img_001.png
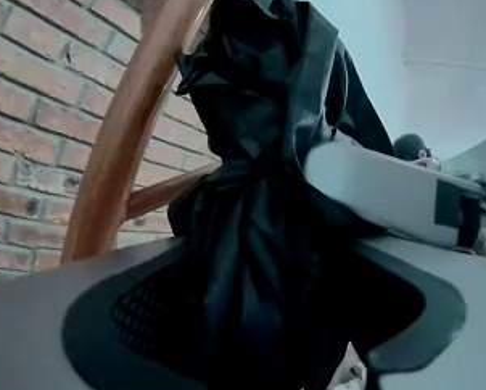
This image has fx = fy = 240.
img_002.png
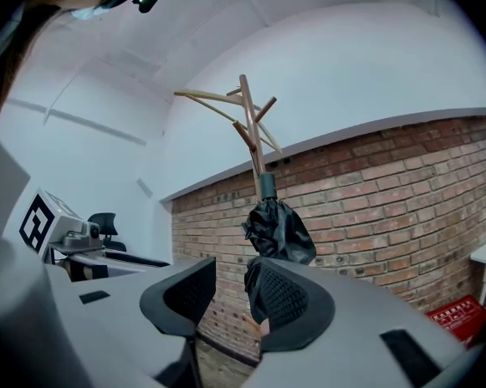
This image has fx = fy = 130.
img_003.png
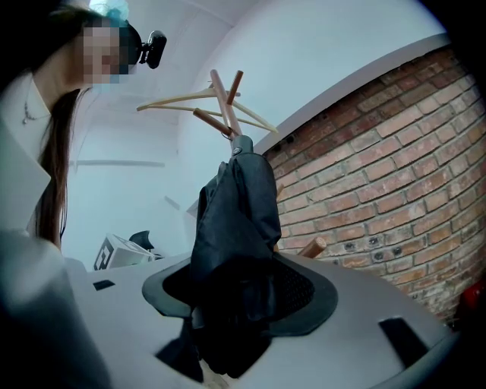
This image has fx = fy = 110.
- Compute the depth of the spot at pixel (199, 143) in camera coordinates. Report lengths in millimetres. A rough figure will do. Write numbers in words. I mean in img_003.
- nine hundred thirty-eight millimetres
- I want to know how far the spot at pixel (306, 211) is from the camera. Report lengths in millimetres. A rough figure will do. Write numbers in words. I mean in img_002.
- five hundred fifty-five millimetres
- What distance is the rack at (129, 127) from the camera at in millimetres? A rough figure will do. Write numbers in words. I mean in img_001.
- one hundred thirty-six millimetres
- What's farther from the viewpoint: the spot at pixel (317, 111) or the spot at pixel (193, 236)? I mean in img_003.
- the spot at pixel (193, 236)
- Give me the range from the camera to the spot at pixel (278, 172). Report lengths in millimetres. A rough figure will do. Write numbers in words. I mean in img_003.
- five hundred fifty millimetres
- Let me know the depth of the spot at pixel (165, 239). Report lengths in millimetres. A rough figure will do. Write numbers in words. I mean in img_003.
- one thousand forty-six millimetres
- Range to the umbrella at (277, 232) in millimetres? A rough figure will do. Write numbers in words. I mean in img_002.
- one hundred eighty-one millimetres
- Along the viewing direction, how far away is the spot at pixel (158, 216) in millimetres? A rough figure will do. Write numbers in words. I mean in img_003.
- one thousand one hundred three millimetres
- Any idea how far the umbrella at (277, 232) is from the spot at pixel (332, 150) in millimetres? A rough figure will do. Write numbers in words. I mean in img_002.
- five hundred seventy-four millimetres
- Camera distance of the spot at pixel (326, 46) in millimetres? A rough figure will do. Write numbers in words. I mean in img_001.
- ninety-five millimetres
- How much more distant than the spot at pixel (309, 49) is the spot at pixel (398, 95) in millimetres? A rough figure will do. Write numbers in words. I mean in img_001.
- two thousand three hundred twenty-five millimetres
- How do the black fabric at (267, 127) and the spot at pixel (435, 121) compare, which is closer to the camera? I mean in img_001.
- the black fabric at (267, 127)
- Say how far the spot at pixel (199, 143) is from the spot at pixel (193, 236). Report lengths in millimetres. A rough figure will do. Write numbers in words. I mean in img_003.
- nine hundred seventy-eight millimetres
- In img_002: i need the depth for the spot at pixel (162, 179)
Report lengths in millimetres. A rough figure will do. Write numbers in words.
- one thousand one hundred seventy-two millimetres
